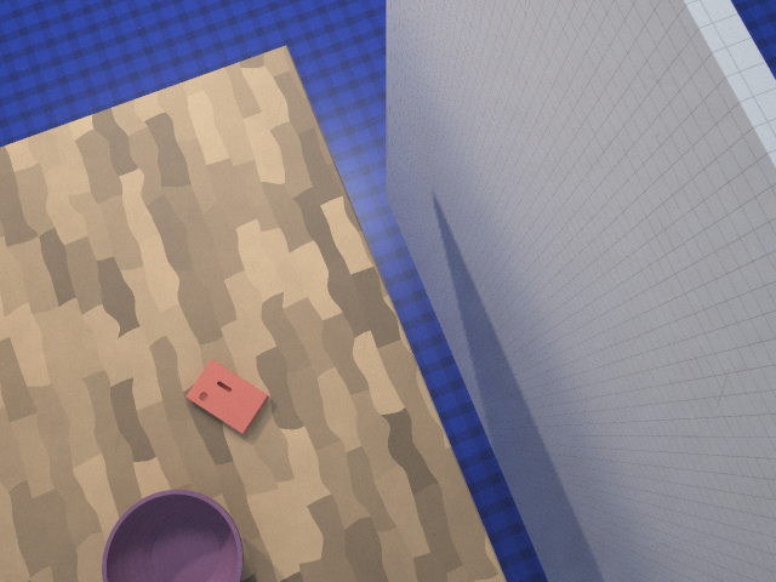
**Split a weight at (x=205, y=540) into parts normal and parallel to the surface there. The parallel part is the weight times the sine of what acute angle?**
0 degrees

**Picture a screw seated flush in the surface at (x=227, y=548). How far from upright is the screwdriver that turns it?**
45 degrees

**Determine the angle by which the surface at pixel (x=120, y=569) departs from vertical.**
28 degrees

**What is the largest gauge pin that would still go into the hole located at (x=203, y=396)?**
1.0 cm

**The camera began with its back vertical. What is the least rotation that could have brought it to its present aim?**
78 degrees

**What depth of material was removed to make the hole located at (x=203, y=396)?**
0.4 cm

